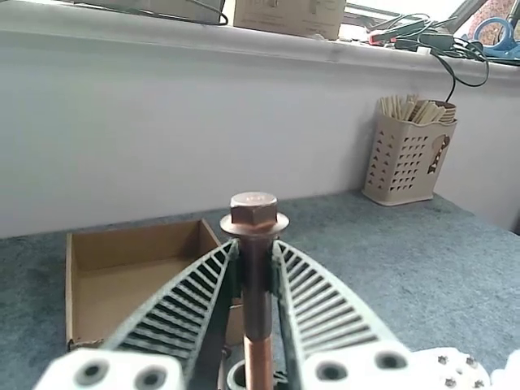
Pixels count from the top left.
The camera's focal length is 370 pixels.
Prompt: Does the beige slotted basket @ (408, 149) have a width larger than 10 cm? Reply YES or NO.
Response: YES

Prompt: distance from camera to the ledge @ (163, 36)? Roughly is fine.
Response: 42 cm

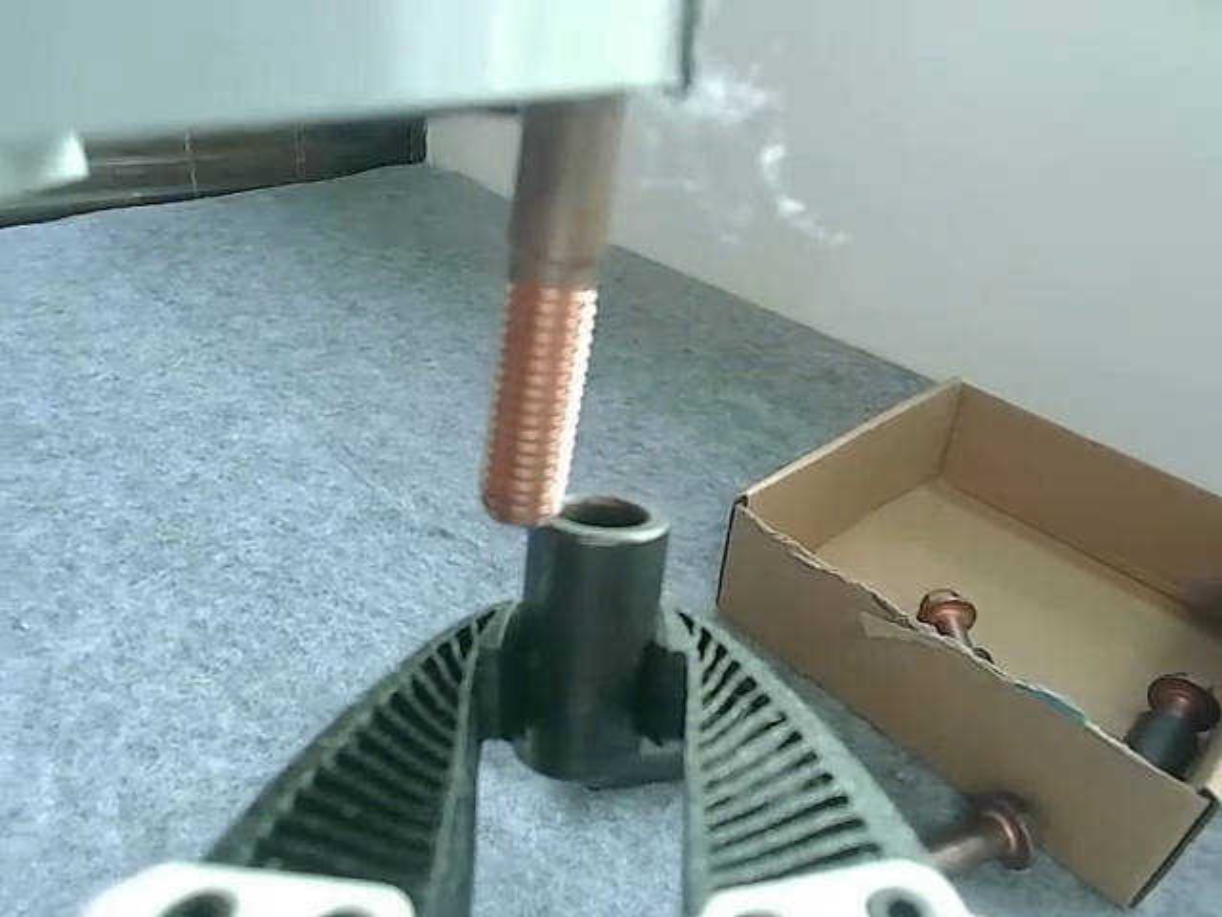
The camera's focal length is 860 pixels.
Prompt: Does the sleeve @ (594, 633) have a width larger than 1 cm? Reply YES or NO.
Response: YES

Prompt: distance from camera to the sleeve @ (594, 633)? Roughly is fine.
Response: 11 cm

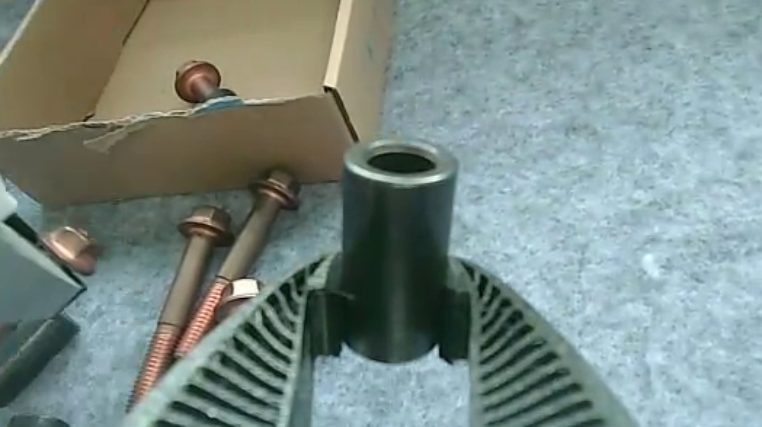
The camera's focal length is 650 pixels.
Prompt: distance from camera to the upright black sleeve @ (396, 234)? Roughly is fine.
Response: 10 cm

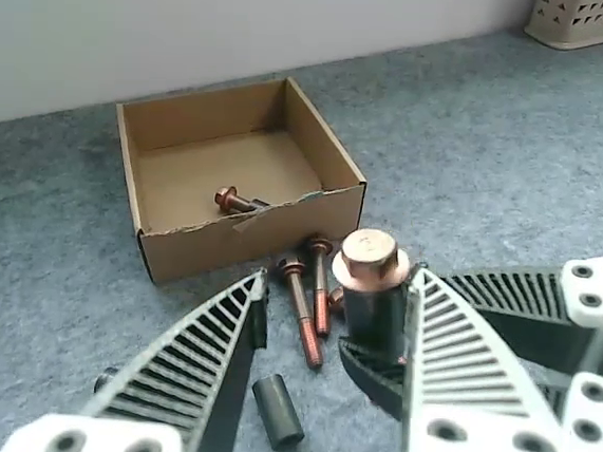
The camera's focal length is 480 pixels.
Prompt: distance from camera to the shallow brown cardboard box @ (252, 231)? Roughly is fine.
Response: 31 cm

